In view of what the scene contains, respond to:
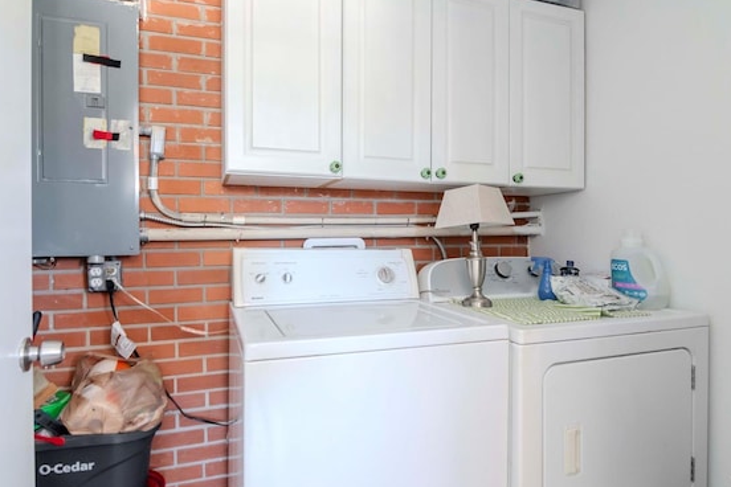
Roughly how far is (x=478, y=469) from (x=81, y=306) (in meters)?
1.44

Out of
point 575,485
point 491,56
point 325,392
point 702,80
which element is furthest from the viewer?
point 491,56

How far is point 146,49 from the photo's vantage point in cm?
156

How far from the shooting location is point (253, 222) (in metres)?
1.69

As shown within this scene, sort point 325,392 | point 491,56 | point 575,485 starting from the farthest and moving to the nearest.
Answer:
point 491,56 > point 575,485 > point 325,392

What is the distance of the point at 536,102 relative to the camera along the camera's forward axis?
5.95 ft

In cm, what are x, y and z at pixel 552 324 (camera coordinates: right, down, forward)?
(55, 24, 122)

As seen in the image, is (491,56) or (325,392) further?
(491,56)

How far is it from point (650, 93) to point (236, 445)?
192cm

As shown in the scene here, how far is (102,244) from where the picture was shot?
1.46 meters

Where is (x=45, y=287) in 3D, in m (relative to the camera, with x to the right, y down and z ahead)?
(-1.12, 0.16, 1.46)

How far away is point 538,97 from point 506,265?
745 mm

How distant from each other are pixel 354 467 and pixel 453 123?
1.29m

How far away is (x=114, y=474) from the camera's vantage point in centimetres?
126

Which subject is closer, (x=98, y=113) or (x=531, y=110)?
(x=98, y=113)

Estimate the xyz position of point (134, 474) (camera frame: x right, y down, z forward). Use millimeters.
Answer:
(-721, 721, 1297)

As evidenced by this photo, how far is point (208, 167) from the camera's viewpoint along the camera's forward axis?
64.8 inches

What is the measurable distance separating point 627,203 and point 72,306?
2.16 metres

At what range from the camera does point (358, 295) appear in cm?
167

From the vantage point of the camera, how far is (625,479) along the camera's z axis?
1.28 m

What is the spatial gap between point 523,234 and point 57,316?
205 cm

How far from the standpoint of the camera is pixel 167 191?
1593 millimetres

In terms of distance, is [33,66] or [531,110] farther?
[531,110]
